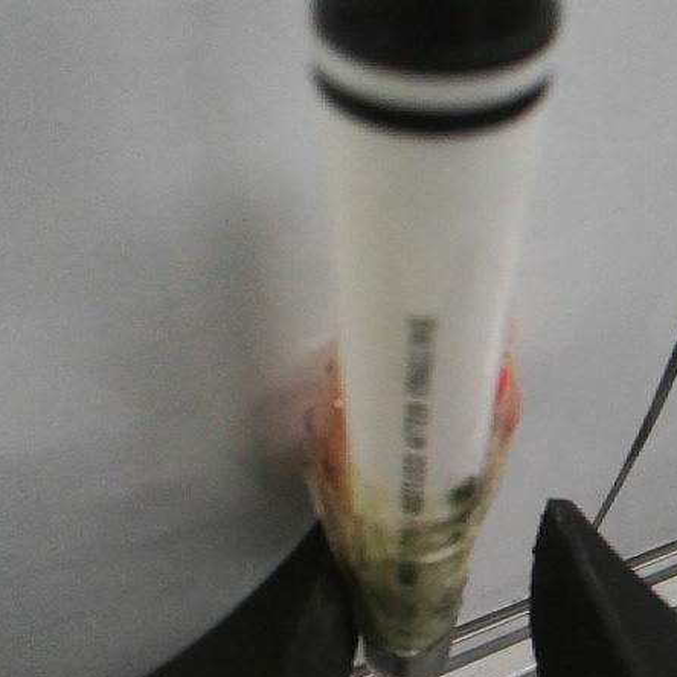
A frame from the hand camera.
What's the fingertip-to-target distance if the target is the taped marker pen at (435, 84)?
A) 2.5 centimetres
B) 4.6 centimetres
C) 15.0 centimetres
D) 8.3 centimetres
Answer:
D
